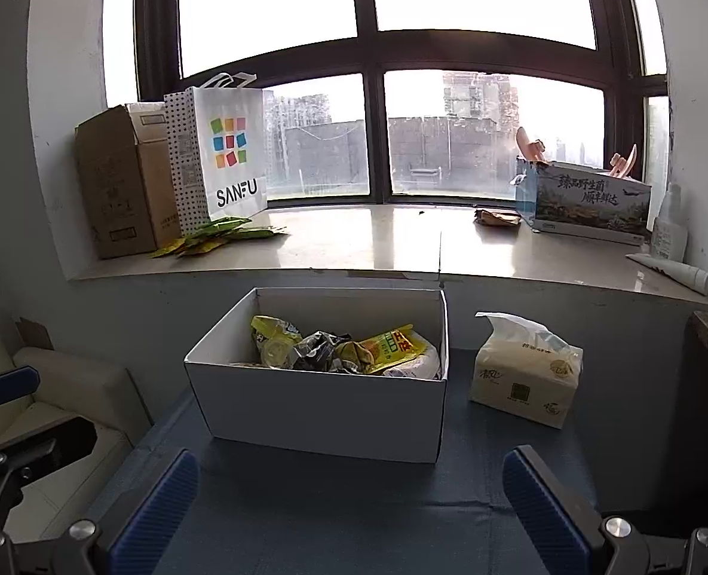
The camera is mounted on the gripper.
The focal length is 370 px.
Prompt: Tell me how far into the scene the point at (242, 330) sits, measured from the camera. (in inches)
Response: Around 20.7 in.

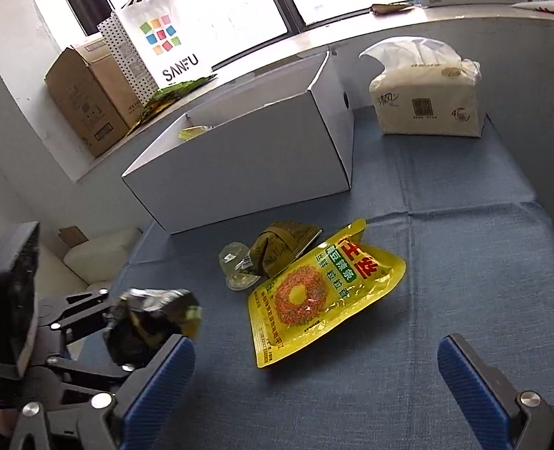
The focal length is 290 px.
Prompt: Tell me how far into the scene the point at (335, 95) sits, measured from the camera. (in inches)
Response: Around 13.6 in.

